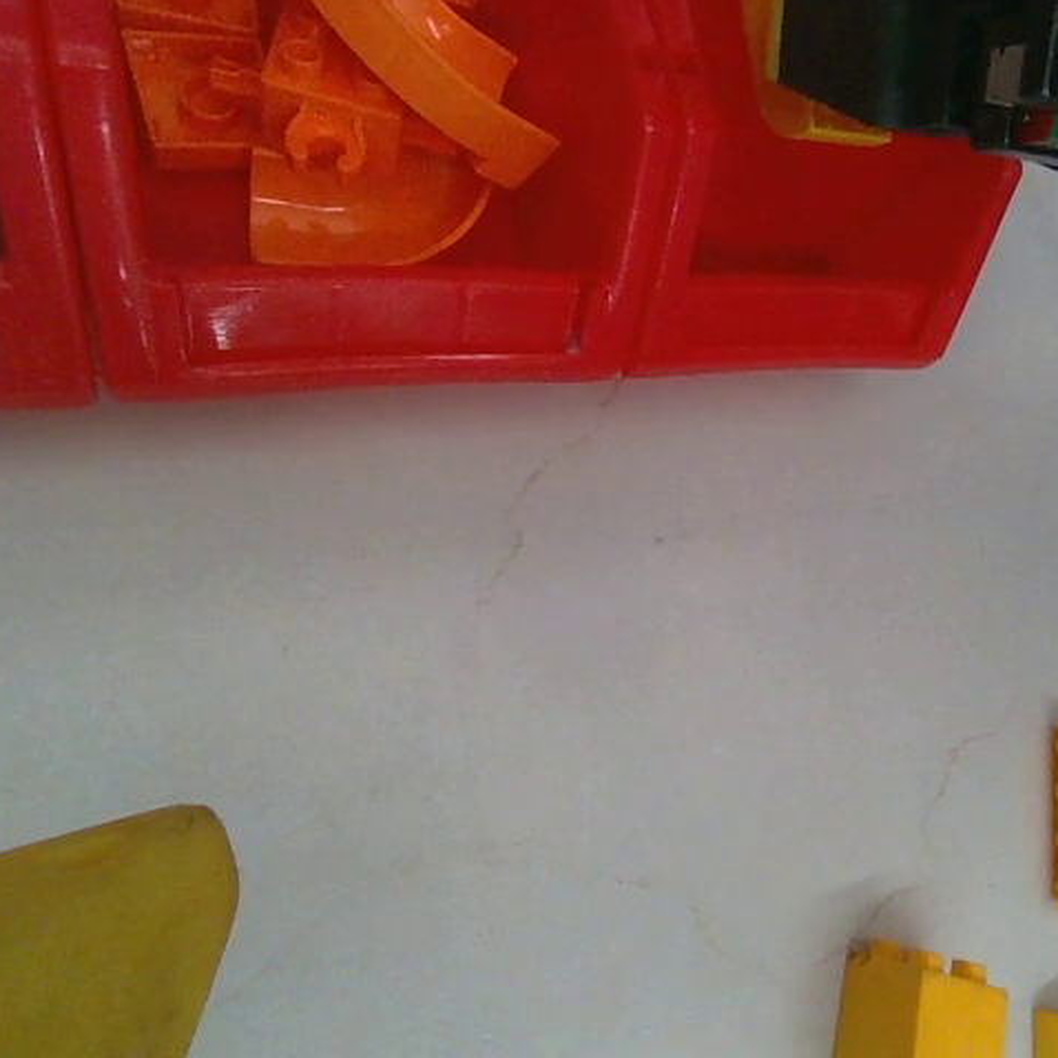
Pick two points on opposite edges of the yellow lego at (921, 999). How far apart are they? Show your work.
Physical size: about 4.4 cm
Opposite edges: (842, 999), (1005, 999)
Apparent size = 1005 - 842 = 163 px
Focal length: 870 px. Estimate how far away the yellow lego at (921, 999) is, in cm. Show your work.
Depth = focal length * physical size / apparent size = 870 * 4.4 / 163 = 23.5 cm
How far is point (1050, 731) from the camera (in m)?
0.314
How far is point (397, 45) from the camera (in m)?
0.192
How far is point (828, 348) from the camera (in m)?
0.266
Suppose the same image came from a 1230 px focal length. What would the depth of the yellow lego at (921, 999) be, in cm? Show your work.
Depth = focal length * physical size / apparent size = 1230 * 4.4 / 163 = 33.2 cm
